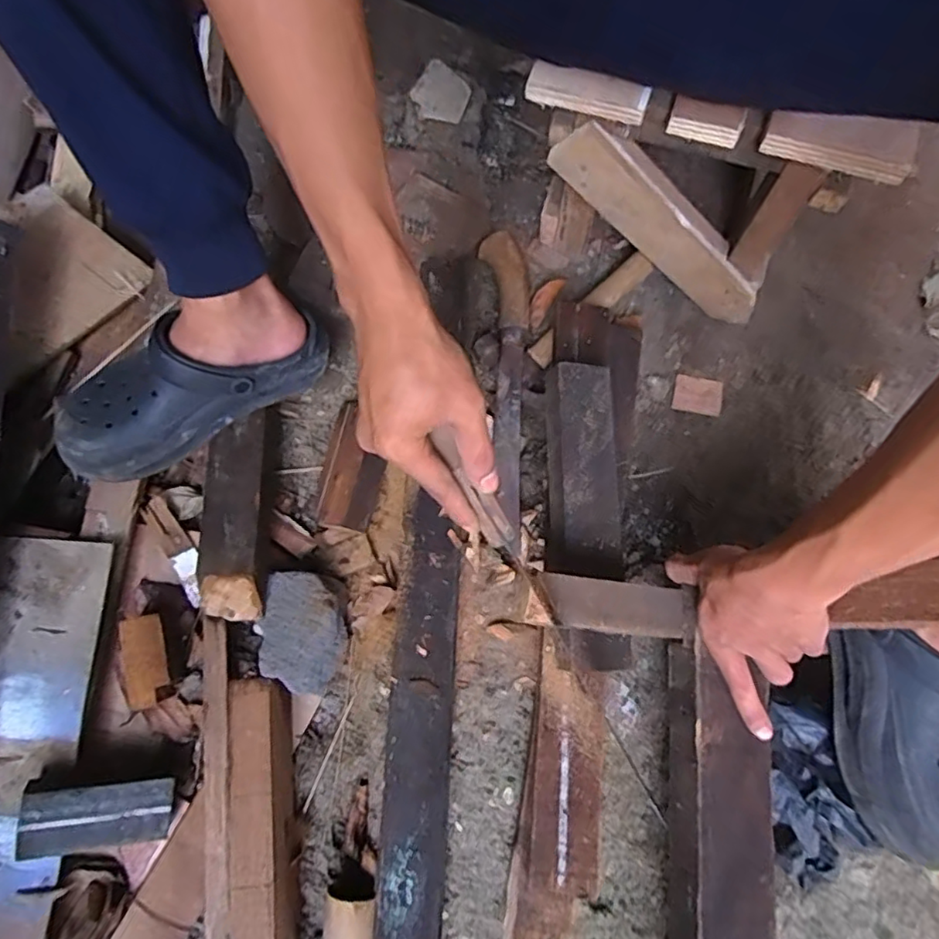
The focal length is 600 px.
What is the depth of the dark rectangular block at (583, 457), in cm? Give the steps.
Endpoints: (585, 363), (583, 576)
Actual size: about 19.9 cm
Size in the image = sqrt((585 - 583)^2 + (576 - 363)^2) = 213 px
Distance from the camera = focal length * actual size / size in the image = 600 * 19.9 / 213 = 56.1 cm
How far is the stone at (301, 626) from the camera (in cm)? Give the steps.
Endpoints: (300, 571), (300, 695)
Actual size: about 12.4 cm
Size in the image = 695 - 571 = 124 px
Distance from the camera = focal length * actual size / size in the image = 600 * 12.4 / 124 = 60.0 cm
